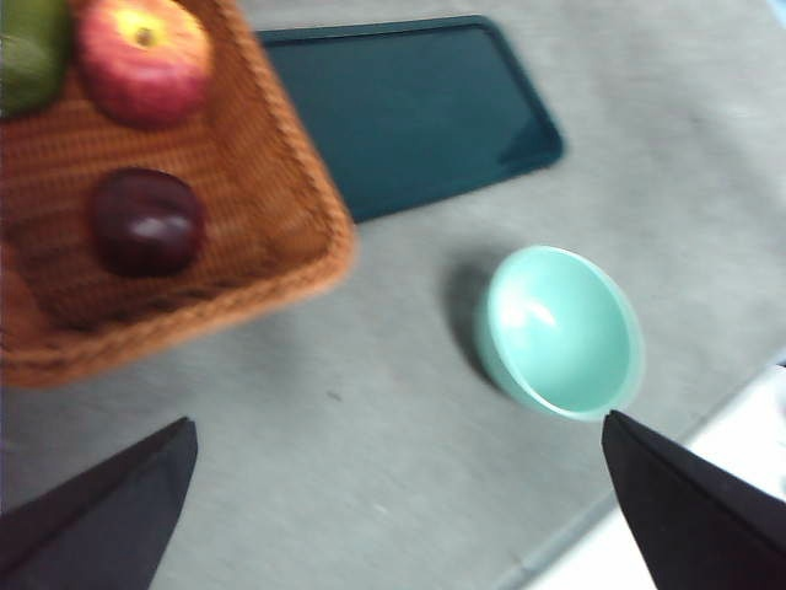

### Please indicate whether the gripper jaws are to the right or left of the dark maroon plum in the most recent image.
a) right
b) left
a

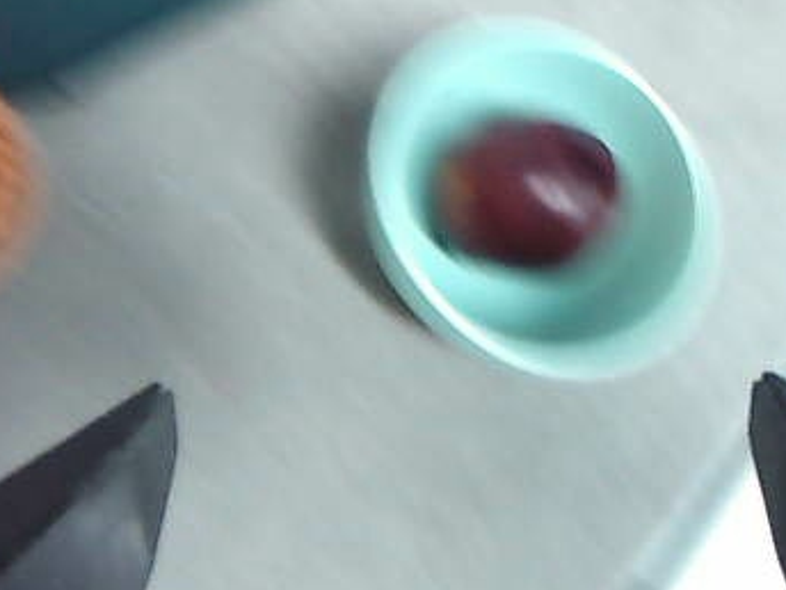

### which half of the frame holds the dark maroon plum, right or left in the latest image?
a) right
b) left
a

